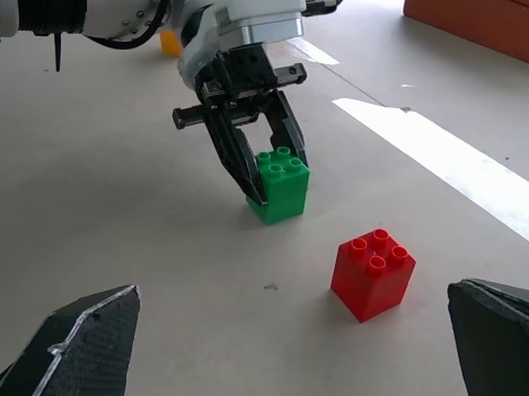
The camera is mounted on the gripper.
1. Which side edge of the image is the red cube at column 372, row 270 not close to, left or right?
Left.
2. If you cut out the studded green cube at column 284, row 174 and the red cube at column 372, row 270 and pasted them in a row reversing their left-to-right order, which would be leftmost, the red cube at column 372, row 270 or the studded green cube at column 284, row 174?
The red cube.
